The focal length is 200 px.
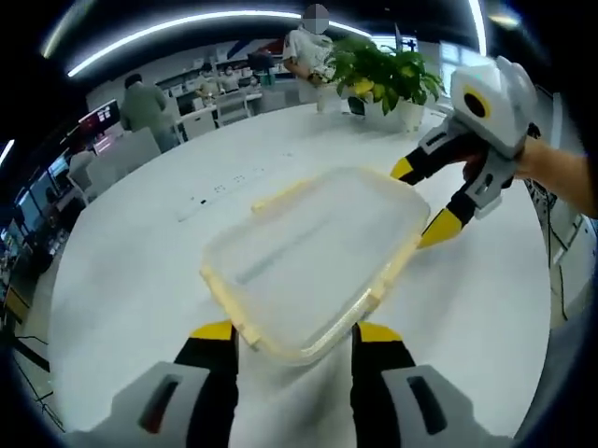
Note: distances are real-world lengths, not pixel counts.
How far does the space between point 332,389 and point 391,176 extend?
0.664 feet

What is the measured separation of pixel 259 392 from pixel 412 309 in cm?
14.9

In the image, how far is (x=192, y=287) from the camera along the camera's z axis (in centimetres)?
18.9

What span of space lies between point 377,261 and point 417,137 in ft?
1.748

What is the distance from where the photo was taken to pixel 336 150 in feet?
1.312

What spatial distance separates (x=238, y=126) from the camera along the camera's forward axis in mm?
720

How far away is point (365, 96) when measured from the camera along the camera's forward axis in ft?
1.494

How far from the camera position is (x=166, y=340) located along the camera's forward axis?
0.144 metres

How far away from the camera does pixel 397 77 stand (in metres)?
0.353

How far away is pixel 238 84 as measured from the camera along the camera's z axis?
12.022 feet

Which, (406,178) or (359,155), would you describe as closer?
(406,178)

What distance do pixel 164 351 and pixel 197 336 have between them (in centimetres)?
11.5

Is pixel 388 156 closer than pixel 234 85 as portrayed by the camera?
Yes

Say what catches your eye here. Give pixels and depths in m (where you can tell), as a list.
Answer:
- clear container (313, 257)
- potted plant (383, 79): 0.366 m

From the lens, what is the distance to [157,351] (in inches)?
5.25

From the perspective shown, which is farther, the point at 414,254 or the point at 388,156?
the point at 388,156

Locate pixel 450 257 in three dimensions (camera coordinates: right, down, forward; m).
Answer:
(0.183, 0.030, 0.178)

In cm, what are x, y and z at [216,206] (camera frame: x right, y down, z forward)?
(-12.5, -3.9, 29.2)
